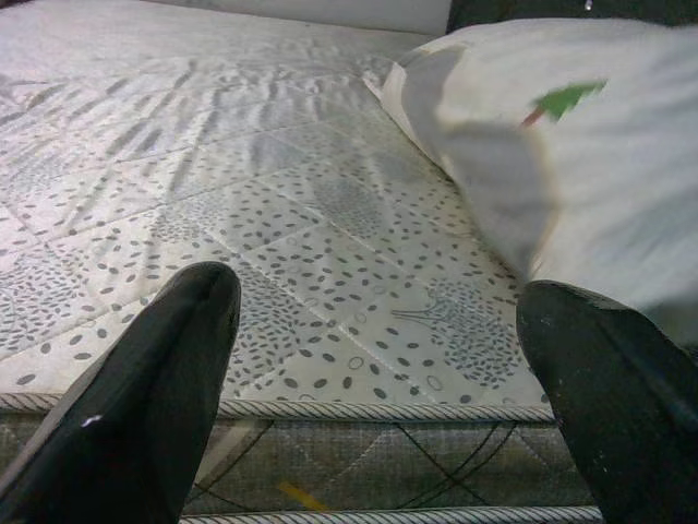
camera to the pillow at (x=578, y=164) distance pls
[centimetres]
30.3 centimetres
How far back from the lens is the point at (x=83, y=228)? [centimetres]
35.3 centimetres
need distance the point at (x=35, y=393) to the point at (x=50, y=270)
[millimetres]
109 millimetres
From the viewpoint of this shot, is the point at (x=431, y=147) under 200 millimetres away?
no
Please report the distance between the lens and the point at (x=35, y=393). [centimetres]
23.3 centimetres
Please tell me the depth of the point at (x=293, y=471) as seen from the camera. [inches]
9.7 inches
